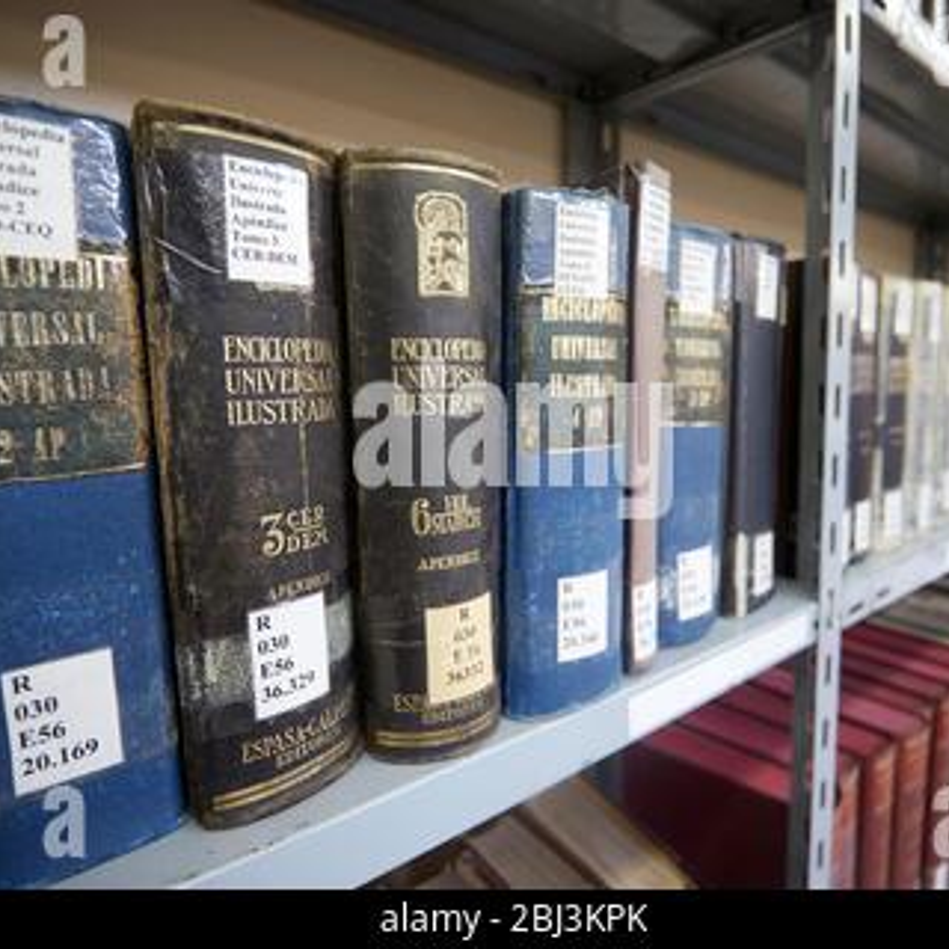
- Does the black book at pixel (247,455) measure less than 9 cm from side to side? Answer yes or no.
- yes
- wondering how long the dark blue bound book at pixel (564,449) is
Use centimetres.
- ~23.6 cm
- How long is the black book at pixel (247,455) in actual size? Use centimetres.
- ~25.4 cm
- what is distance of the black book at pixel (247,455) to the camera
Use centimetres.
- ~27.3 cm
